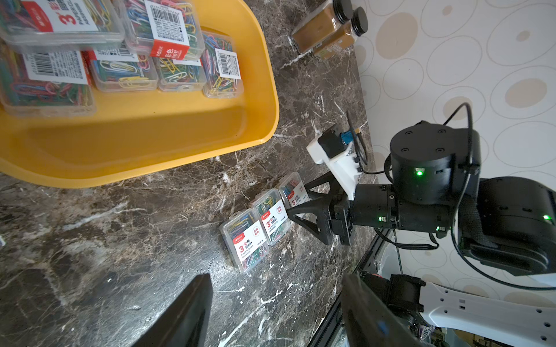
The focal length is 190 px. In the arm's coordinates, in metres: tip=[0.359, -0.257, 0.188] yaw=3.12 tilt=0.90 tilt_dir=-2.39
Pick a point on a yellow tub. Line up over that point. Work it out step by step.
Yellow tub: pixel (149, 132)
Where the gripper would land: (173, 234)
Gap right in the image ≈ -0.031 m
Gap up in the image ≈ 0.104 m
Image right, in the arm's axes = (cos(yaw), sin(yaw)) = (cos(3.12), sin(3.12)) = (-1.000, 0.022)
Image up, in the arm's axes = (-sin(yaw), cos(yaw)) = (-0.022, -1.000)
Move = gap right · image right + gap up · image up = -0.031 · (-1.000, 0.022) + 0.104 · (-0.022, -1.000) = (0.029, -0.105) m
New position = tip + move = (0.359, -0.257) + (0.029, -0.105) = (0.388, -0.362) m
Length of the move = √(0.029² + (-0.105)²) = 0.109 m
Lined up already (within 0.02 m)? 0.109 ≥ 0.02, so no
